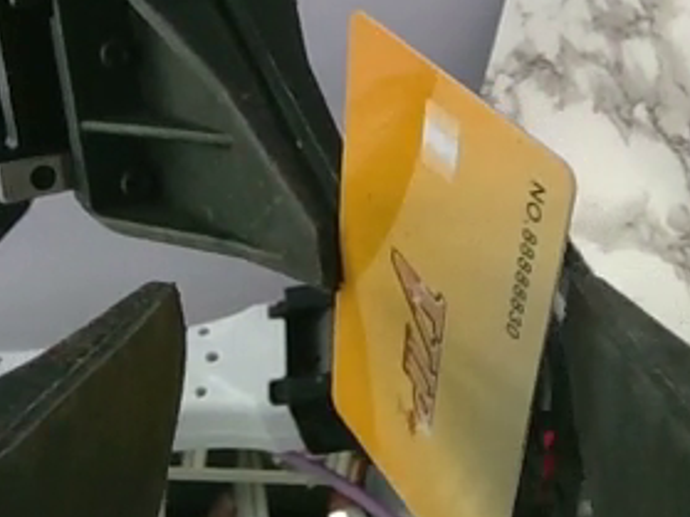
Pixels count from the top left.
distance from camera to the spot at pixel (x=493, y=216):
127 millimeters.
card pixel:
(x=443, y=300)
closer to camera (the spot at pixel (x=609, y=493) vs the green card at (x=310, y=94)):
No green card in this image.
